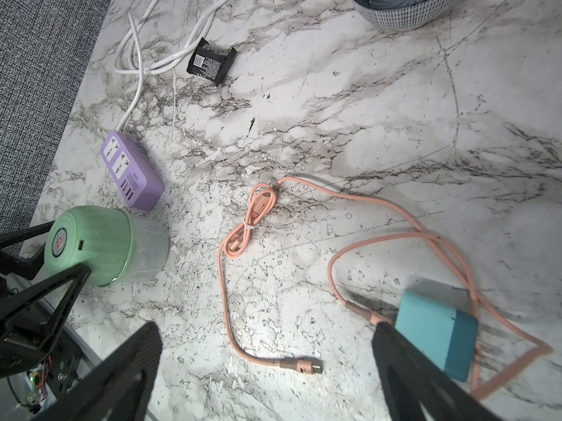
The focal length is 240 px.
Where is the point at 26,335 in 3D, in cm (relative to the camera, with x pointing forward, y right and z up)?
(20.4, -23.2, -10.7)

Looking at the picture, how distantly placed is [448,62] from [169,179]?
0.364 meters

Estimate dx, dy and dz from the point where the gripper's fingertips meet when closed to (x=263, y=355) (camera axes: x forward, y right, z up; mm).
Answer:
(148, -14, -90)

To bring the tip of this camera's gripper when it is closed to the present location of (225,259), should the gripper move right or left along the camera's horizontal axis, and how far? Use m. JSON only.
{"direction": "left", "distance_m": 0.064}

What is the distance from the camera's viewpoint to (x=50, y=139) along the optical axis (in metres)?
0.587

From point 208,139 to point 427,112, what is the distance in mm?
268

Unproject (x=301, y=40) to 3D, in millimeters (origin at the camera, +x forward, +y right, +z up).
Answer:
(305, 26, 208)

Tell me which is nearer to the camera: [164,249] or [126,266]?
[126,266]

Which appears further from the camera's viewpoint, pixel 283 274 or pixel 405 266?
pixel 283 274

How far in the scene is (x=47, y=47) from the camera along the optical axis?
0.551m

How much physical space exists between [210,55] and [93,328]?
43.7 cm

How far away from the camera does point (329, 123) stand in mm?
265

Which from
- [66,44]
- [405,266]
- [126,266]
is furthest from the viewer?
[66,44]

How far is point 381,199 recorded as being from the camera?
0.228 meters

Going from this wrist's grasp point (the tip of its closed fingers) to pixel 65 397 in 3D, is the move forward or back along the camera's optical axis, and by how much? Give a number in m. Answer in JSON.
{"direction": "back", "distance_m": 0.038}

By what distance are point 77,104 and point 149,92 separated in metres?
0.293

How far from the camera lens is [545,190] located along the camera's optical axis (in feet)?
0.604

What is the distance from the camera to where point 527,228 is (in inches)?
7.25

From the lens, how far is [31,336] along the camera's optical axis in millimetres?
207

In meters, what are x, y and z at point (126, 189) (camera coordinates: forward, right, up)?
(0.346, -0.236, 0.030)

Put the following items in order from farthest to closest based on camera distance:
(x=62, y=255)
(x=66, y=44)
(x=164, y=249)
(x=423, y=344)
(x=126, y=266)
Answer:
(x=66, y=44) > (x=164, y=249) > (x=126, y=266) > (x=62, y=255) > (x=423, y=344)

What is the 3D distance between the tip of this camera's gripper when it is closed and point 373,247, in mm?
156

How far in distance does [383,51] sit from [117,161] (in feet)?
1.339

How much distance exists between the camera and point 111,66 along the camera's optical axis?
520mm

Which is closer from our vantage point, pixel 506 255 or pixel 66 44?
pixel 506 255

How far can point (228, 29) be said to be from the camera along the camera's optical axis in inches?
14.59

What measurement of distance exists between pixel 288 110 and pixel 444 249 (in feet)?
0.695
